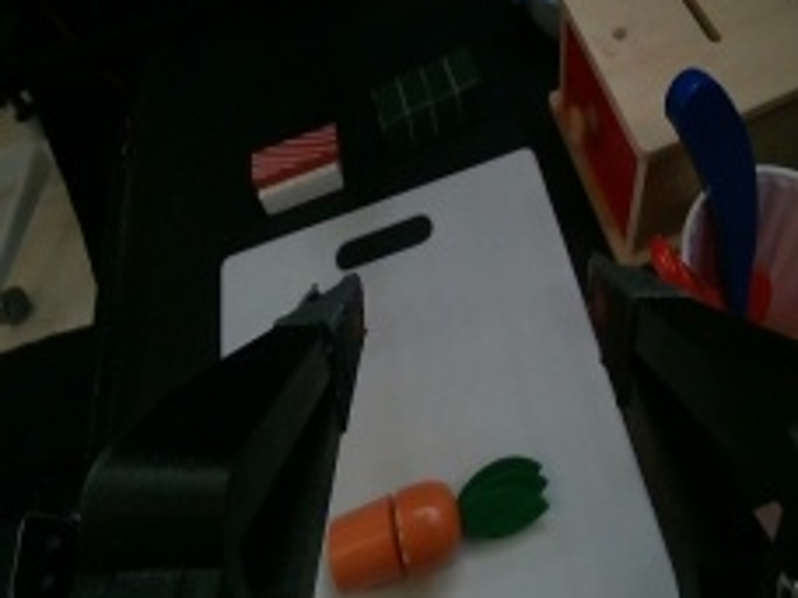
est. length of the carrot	5 in.
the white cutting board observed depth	16 in.
